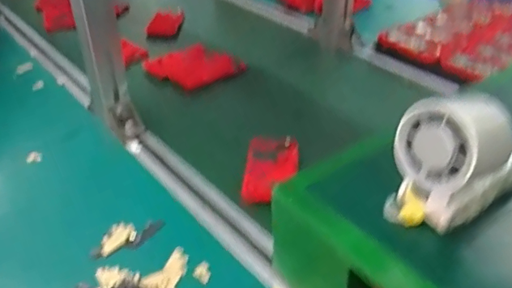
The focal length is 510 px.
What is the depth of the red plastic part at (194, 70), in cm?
85.6
